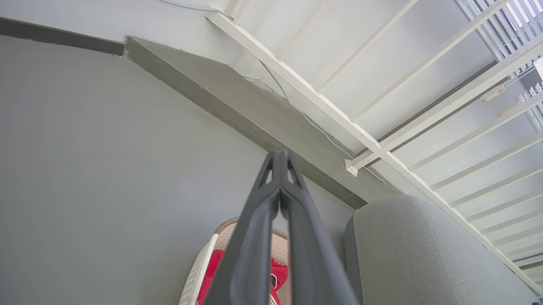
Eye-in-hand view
The surface at <123, 174> has a depth from the camera of 18 inches.
The surface at <257, 132> has a depth from the camera of 30 inches.
The surface at <168, 260> has a depth from the camera of 17 inches.
The surface at <483, 220> has a depth from the camera of 42 inches.
The surface at <287, 107> has a depth from the camera of 39 inches.
The surface at <286, 133> has a depth from the camera of 33 inches.
